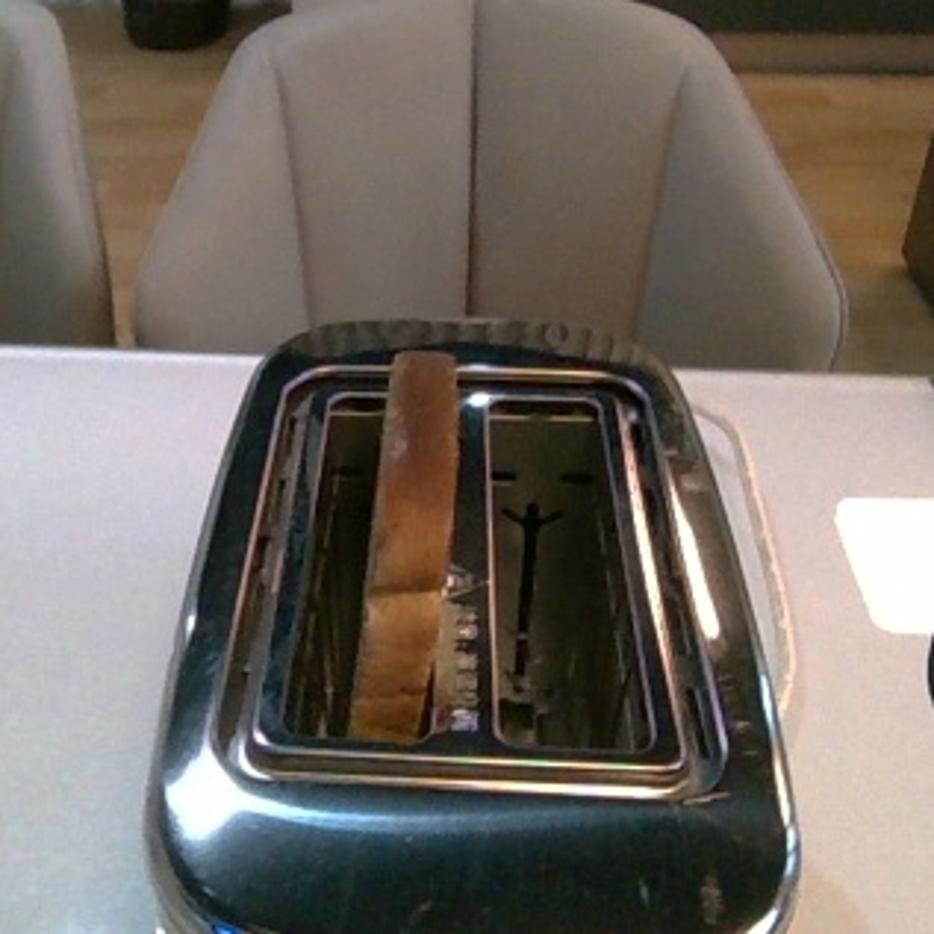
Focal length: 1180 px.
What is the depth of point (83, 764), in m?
0.505
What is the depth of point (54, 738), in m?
0.517
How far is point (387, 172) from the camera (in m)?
0.893
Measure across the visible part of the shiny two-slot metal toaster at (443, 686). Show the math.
True span ≈ 15.0 cm
Edge pixels: (169, 686), (770, 686)
Apparent span = 770 − 169 = 601 px
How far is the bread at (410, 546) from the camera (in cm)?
29.5
